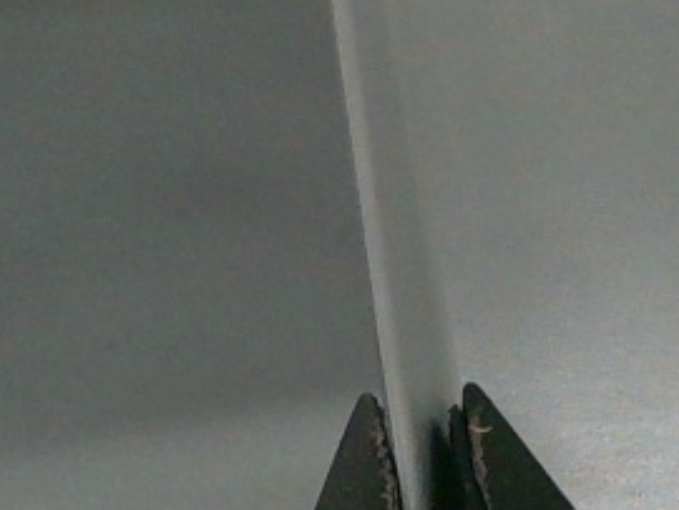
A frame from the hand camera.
Q: How far into the scene is the spot at 634,197, counting from the camera in centimeters? A rough figure will do. Just the number.
A: 12
Q: Camera distance of the spot at 604,217 in centimeters? A rough figure will do. Just the number.
A: 12
Q: I need to know: is the spot at 521,320 over 5.6 centimeters from the camera?
A: Yep.
Q: From where this photo was taken, how far away is the spot at 612,1 in centimeters? A rough figure will do. Just the number.
A: 13
Q: Need depth of the spot at 509,23 from the camera. [centimeters] A rough figure will do. Just the number.
A: 13
Q: Find the depth of the spot at 406,61. [centimeters] A rough figure will do. Just the number.
A: 12
